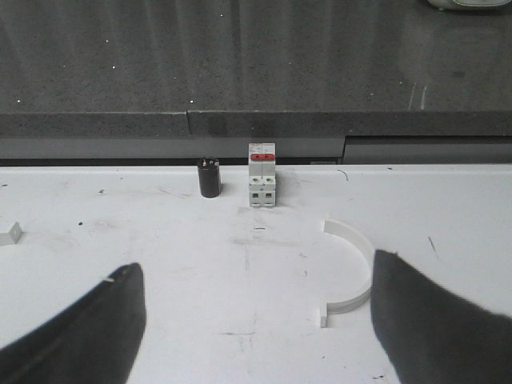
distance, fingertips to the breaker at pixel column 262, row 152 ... 400 millimetres
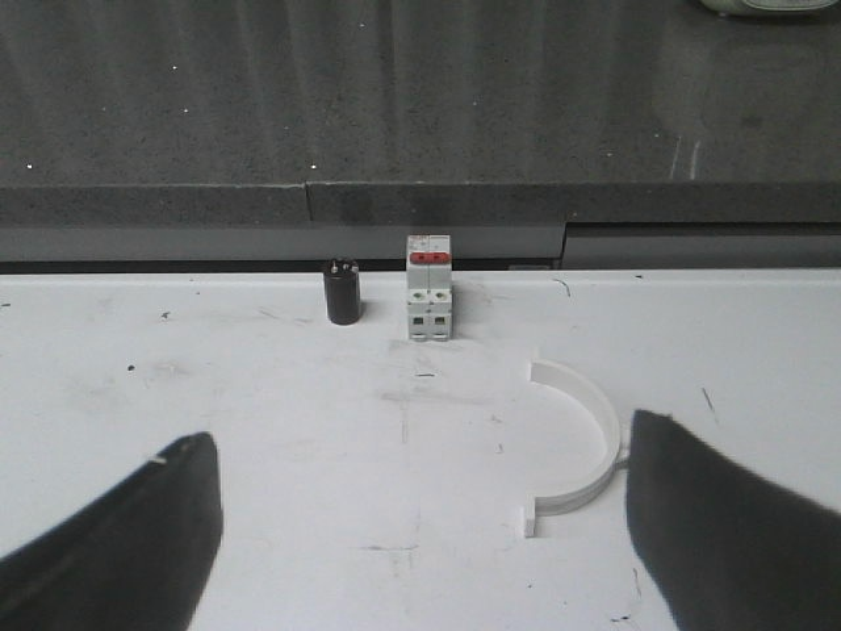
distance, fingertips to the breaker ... 401 millimetres
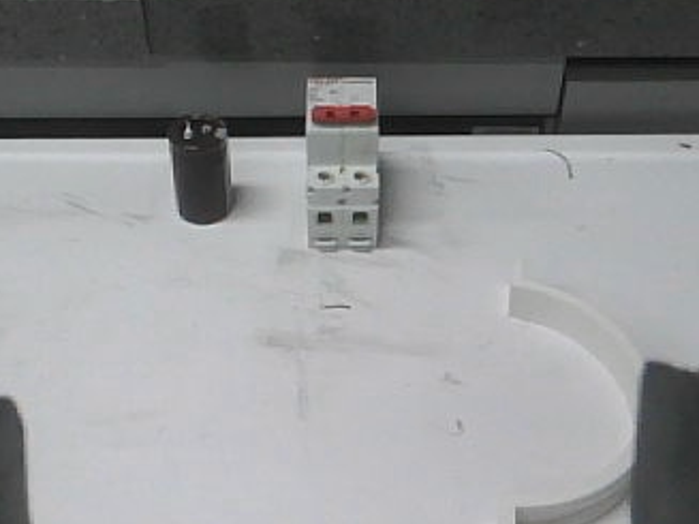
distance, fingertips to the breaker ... 393 millimetres
